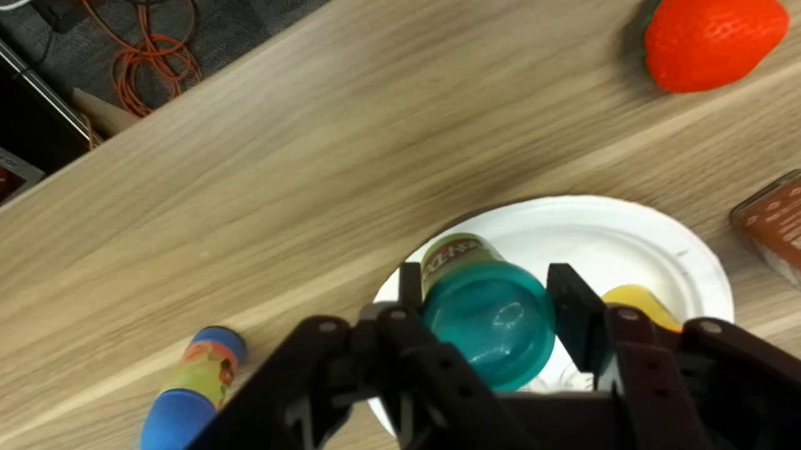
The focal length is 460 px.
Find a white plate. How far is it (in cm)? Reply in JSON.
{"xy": [627, 245], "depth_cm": 25.0}
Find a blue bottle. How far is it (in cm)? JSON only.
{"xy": [188, 404], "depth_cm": 23.4}
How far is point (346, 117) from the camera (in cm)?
22.6
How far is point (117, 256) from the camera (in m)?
0.263
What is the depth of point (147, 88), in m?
1.266
